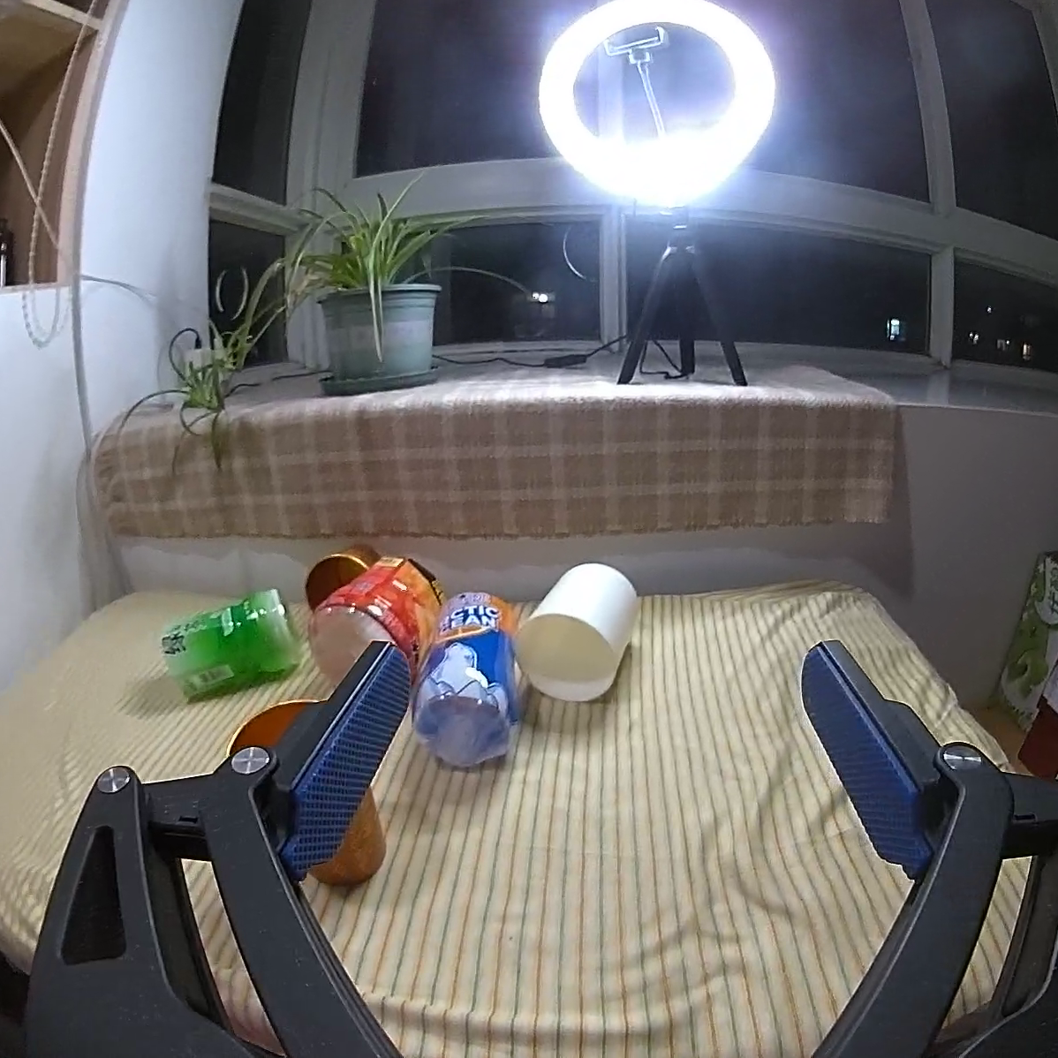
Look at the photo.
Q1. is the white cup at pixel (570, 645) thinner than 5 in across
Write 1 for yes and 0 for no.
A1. 1

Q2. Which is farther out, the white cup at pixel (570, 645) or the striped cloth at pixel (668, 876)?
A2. the white cup

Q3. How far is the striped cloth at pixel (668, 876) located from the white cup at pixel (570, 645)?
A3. 16.7 cm

